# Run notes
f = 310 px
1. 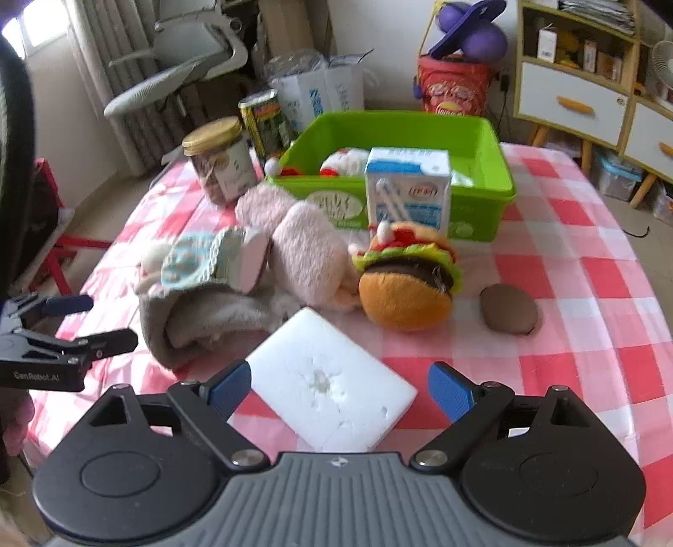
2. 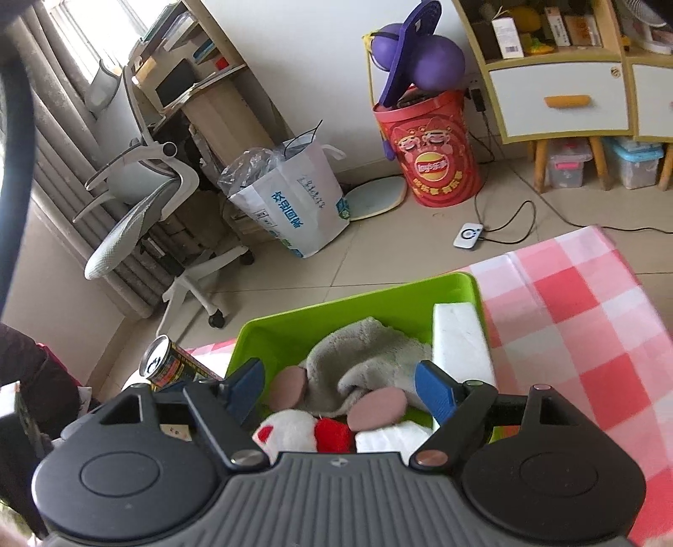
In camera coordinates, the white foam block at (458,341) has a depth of 18.5 cm.
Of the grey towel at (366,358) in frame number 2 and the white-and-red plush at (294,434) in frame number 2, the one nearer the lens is the white-and-red plush.
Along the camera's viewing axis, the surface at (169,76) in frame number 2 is 114.3 cm out.
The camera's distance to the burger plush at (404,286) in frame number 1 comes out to 19.5 cm.
